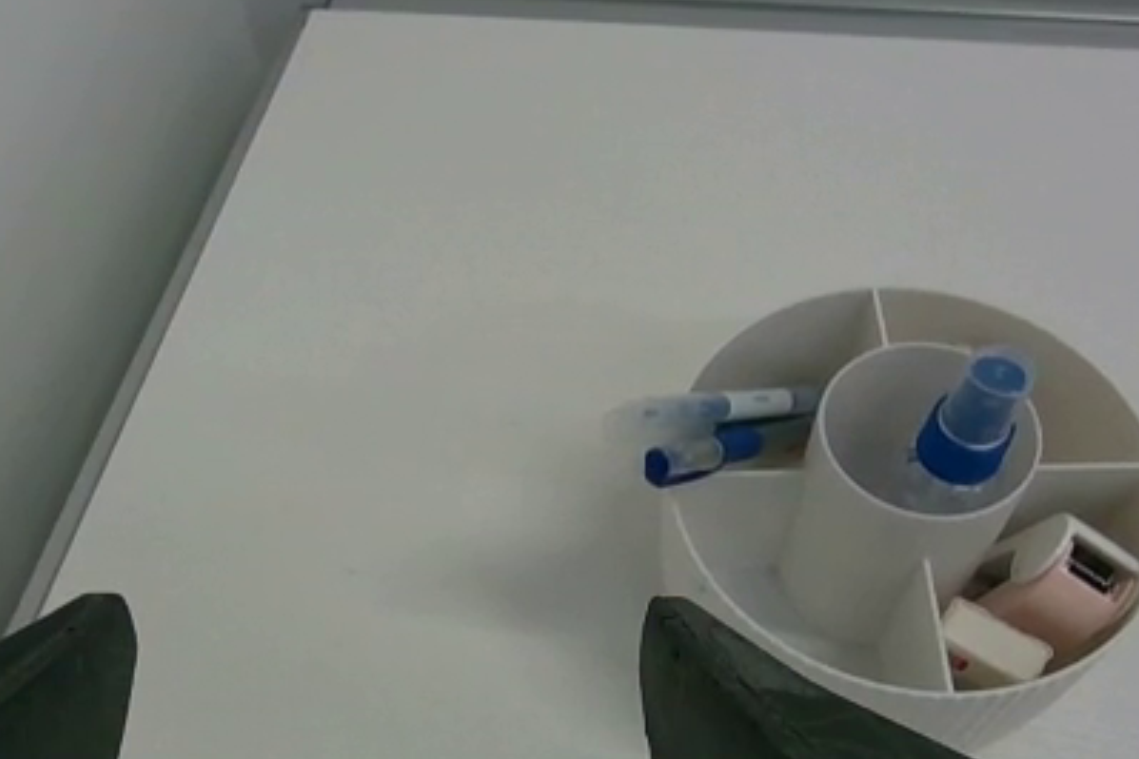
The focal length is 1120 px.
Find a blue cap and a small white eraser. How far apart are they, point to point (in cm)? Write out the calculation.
Blue cap: pixel (966, 437), depth ≈ 30.0 cm
Small white eraser: pixel (991, 651), depth ≈ 32.0 cm
Gap across the image ≈ 6.3 cm
Depth gap = 32.0 − 30.0 = 2.0 cm
Distance = √(gap across the image² + depth gap²) = √(6.3² + 2.0²) = 6.6 cm
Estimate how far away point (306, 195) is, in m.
0.57
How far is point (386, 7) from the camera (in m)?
0.68
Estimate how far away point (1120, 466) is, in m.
0.33
